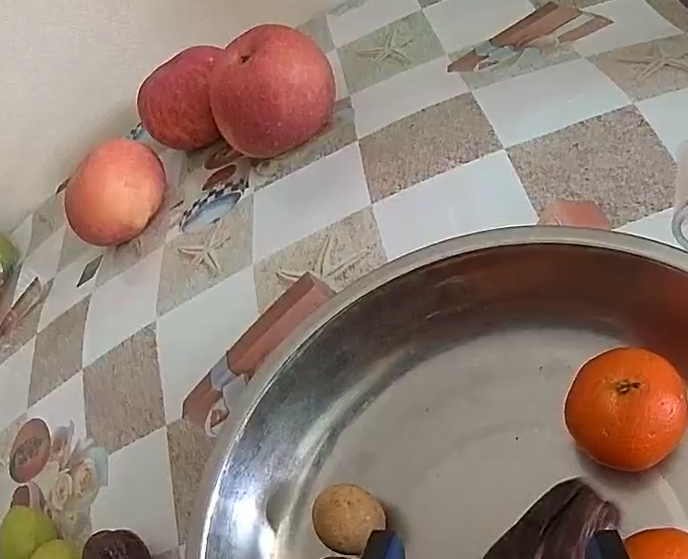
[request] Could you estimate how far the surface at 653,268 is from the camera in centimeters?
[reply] About 16.9 centimeters.
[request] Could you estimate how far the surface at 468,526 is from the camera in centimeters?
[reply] About 17.9 centimeters.
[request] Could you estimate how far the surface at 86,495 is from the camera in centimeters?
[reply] About 27.8 centimeters.
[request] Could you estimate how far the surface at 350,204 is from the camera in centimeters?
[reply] About 28.0 centimeters.
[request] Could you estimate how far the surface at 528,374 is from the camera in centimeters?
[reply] About 19.8 centimeters.
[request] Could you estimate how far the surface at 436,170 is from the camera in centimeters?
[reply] About 26.6 centimeters.
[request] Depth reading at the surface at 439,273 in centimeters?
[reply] About 20.7 centimeters.
